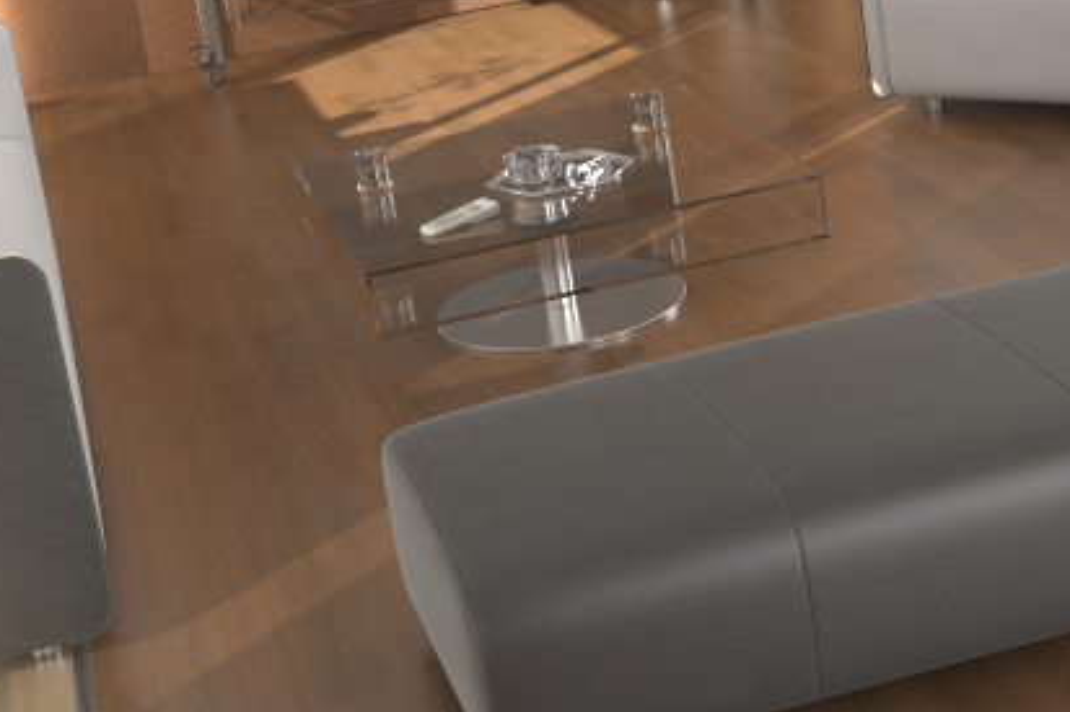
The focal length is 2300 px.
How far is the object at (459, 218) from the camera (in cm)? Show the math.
Endpoints: (420, 233), (497, 202)
Physical size ≈ 16.0 cm
Size in the image = sqrt((497 - 420)^2 + (233 - 202)^2) = 83 px
Depth = focal length * physical size / size in the image = 2300 * 16.0 / 83 = 443.4 cm
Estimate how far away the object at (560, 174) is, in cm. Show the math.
Endpoints: (484, 185), (636, 161)
Physical size ≈ 31.2 cm
Size in the image = sqrt((636 - 484)^2 + (185 - 161)^2) = 154 px
Depth = focal length * physical size / size in the image = 2300 * 31.2 / 154 = 466.0 cm
